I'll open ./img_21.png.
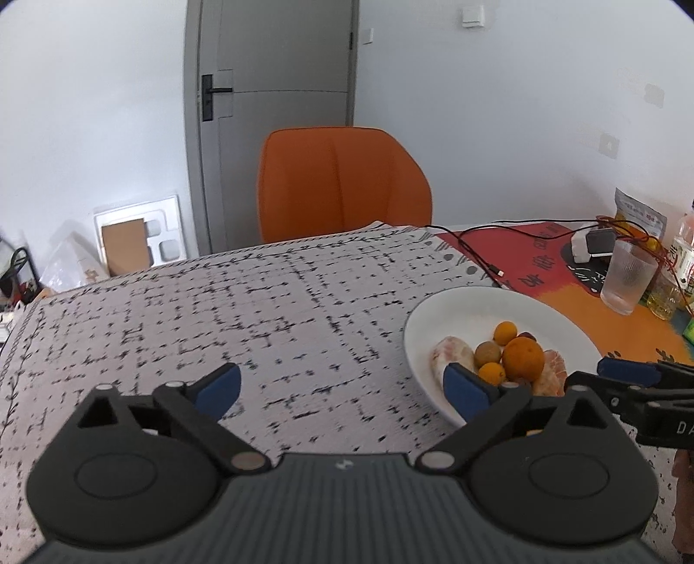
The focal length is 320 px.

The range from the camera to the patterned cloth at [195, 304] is 34.2 cm.
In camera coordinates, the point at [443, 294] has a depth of 31.7 cm.
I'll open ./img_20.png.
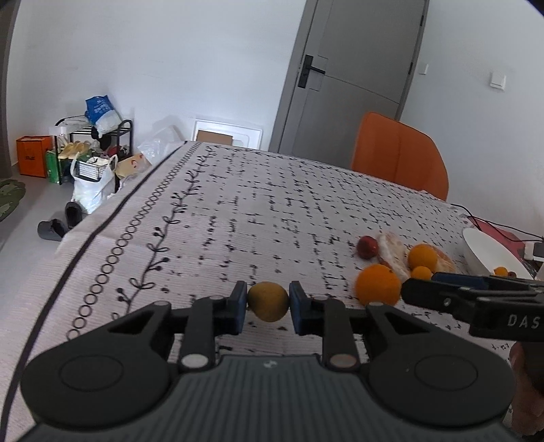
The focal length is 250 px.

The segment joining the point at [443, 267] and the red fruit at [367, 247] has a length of 12.0 cm.
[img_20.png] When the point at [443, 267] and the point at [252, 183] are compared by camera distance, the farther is the point at [252, 183].
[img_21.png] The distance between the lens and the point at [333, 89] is 147.9 cm.
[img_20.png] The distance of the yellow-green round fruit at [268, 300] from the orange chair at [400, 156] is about 89.8 cm.
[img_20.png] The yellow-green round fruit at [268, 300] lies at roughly 13.0 cm from the camera.
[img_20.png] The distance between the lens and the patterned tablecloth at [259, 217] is 28.3 cm.
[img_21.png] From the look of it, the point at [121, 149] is 115.6 cm from the camera.
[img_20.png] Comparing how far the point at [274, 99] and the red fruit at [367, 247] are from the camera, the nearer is the red fruit at [367, 247].
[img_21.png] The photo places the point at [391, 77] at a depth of 122.8 cm.
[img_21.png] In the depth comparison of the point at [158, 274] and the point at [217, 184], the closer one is the point at [158, 274].
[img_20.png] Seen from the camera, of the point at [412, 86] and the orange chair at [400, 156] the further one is the point at [412, 86].
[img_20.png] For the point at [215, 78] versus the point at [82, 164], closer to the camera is the point at [82, 164].
